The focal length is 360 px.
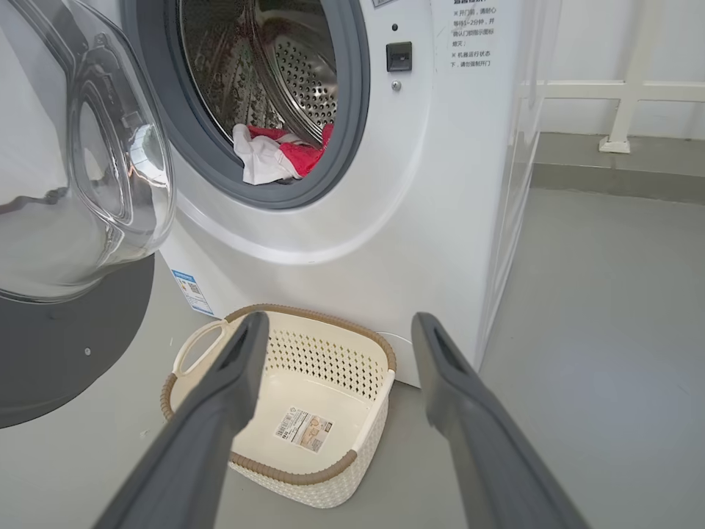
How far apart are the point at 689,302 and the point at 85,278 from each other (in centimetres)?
91.9

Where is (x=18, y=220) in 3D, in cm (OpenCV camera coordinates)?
(-23.8, -3.2, 24.0)

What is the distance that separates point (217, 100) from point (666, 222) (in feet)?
3.266

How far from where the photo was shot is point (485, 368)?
0.596m

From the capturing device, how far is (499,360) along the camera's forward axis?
608 mm

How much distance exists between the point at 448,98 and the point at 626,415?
0.505 m

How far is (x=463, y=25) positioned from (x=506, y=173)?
0.403 ft

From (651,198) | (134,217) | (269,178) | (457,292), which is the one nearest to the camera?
(134,217)

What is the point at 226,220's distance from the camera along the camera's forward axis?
1.796 ft

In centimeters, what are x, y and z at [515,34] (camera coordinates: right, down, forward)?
(11.0, -15.6, 26.2)

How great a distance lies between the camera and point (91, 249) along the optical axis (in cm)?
29.4

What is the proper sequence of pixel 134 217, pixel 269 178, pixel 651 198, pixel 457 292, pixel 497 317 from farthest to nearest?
pixel 651 198
pixel 497 317
pixel 269 178
pixel 457 292
pixel 134 217

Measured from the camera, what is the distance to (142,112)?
361 mm

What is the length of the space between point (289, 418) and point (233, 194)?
0.354 m

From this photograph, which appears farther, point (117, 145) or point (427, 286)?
point (427, 286)

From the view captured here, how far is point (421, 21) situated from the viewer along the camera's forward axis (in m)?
0.295

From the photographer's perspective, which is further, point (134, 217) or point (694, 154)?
point (694, 154)

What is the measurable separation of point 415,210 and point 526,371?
38.0 cm

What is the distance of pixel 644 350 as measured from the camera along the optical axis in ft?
1.941

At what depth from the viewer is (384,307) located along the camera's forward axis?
1.564 feet

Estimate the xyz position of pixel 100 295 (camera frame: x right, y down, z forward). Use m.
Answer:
(-0.255, 0.031, 0.345)

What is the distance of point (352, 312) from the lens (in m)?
0.514

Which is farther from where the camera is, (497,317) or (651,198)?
(651,198)
